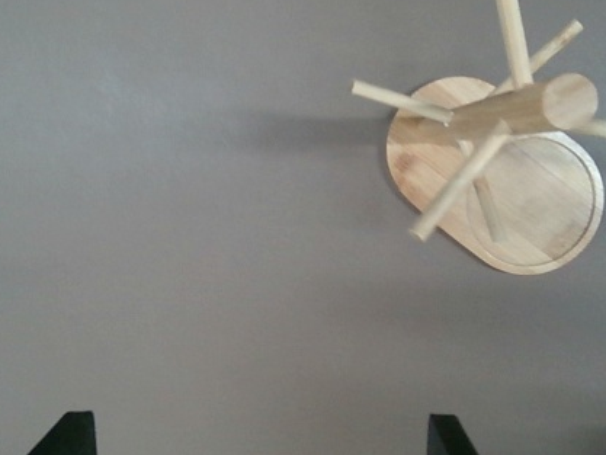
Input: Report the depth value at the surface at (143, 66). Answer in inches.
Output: 20.8
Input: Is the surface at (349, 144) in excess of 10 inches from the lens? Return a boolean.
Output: true
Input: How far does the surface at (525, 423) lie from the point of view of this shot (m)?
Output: 0.568
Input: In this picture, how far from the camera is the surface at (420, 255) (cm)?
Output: 54.7
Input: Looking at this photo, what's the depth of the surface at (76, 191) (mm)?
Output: 542
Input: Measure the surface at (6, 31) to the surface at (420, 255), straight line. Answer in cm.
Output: 44.6
